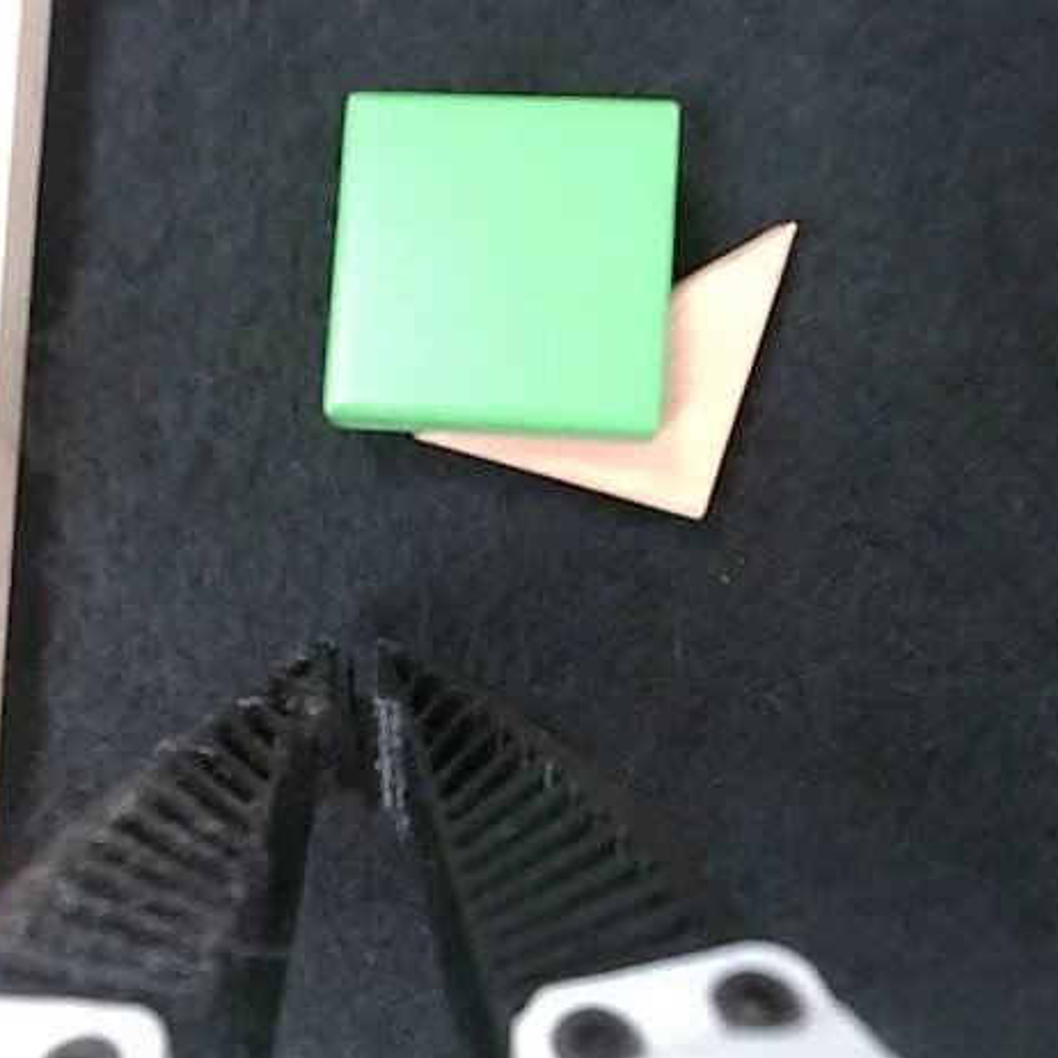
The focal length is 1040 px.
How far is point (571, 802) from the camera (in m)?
0.100
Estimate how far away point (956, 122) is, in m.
0.121
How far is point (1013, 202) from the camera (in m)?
0.123
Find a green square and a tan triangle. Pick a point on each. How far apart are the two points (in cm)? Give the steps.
Green square: pixel (504, 241), depth ≈ 10.7 cm
Tan triangle: pixel (722, 303), depth ≈ 11.6 cm
Offset in the image plane ≈ 2.5 cm
Depth offset = 11.6 − 10.7 = 0.9 cm
Straight-line distance = √(offset in the image plane² + depth offset²) = √(2.5² + 0.9²) = 2.7 cm
